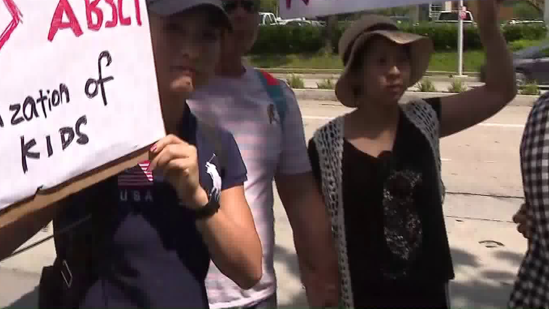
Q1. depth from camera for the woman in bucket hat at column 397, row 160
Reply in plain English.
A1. About 2.57m from the camera.

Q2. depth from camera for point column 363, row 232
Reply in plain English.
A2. About 2.57m from the camera.

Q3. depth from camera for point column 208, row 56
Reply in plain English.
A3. About 2.21m from the camera.

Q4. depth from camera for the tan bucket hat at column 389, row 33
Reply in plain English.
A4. About 2.61m from the camera.

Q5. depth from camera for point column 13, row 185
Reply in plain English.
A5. About 2.00m from the camera.

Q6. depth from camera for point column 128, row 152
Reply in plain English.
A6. About 2.11m from the camera.

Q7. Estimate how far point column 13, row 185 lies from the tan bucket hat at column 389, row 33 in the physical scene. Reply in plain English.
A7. About 1.29m.

